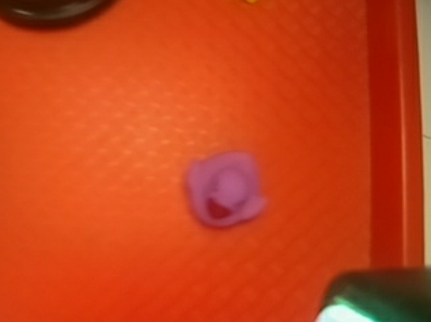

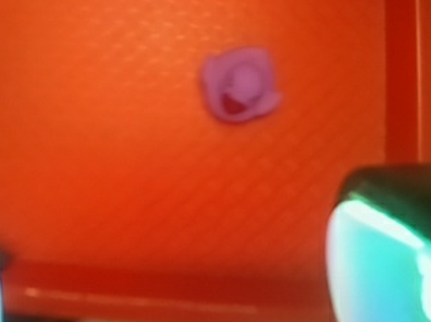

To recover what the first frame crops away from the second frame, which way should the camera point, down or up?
down
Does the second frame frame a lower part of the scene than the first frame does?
yes
